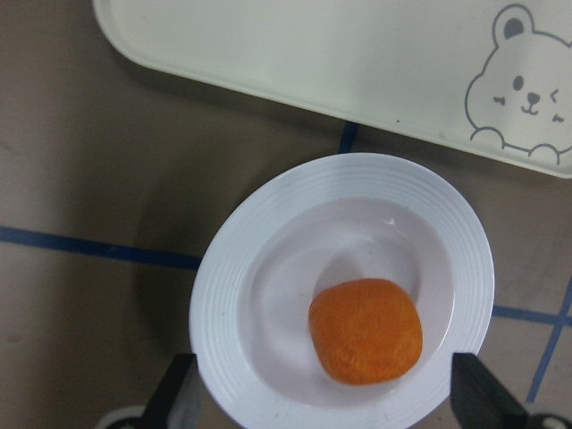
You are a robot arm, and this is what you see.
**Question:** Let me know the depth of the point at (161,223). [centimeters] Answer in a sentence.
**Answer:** The camera sees the point at (161,223) at a depth of 27.7 centimeters.

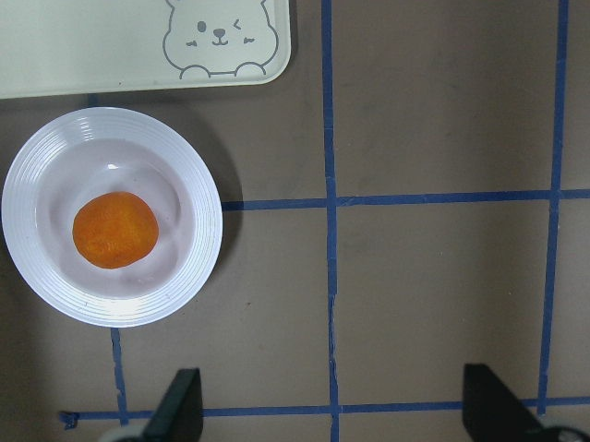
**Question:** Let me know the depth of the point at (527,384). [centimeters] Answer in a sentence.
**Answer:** The camera sees the point at (527,384) at a depth of 48.4 centimeters.

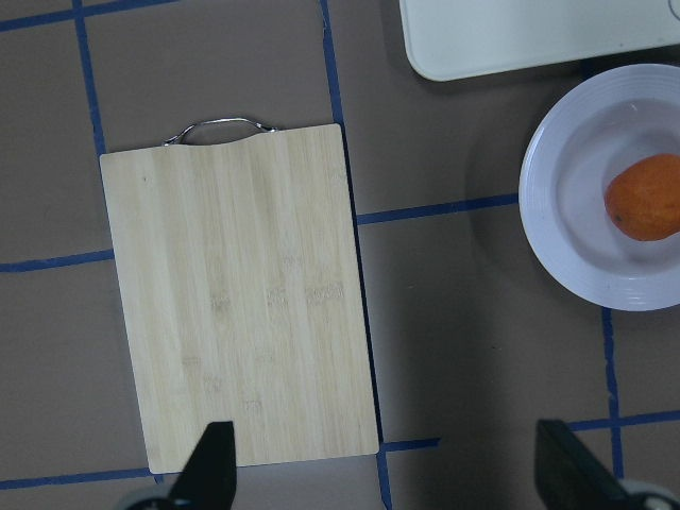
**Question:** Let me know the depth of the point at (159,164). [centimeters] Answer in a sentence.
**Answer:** The camera sees the point at (159,164) at a depth of 47.7 centimeters.

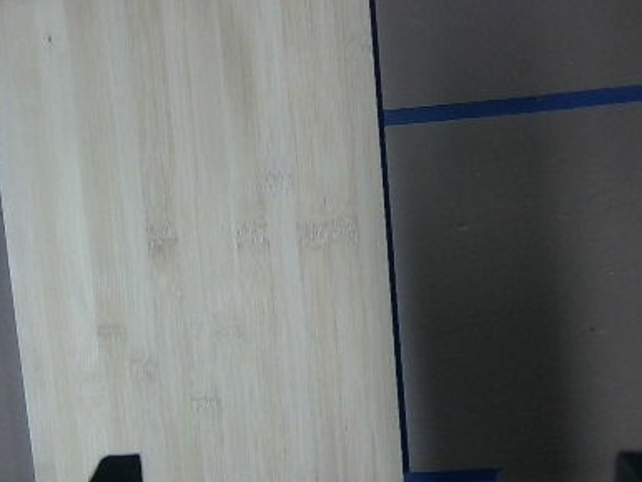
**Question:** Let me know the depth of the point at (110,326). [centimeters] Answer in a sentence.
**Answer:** The camera sees the point at (110,326) at a depth of 49.1 centimeters.

